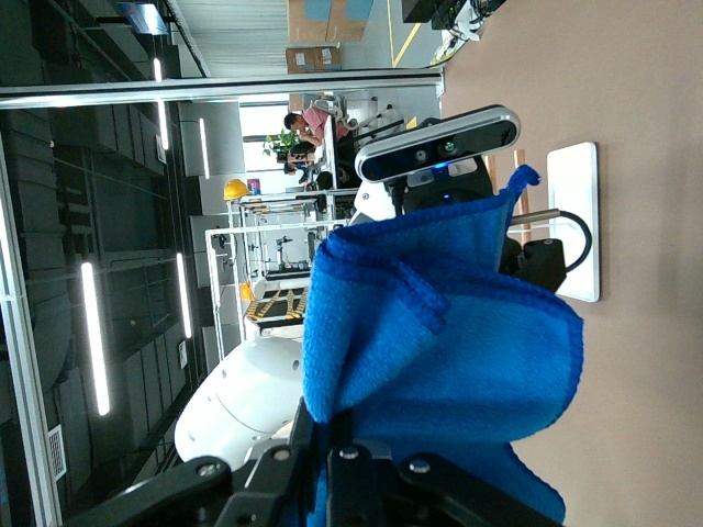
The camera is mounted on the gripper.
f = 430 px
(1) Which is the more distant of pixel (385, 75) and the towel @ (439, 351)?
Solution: Farther: pixel (385, 75)
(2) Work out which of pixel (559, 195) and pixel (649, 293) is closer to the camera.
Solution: pixel (649, 293)
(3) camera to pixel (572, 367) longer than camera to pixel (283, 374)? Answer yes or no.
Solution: No.
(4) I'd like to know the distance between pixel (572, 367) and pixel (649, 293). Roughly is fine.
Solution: Around 0.51m.
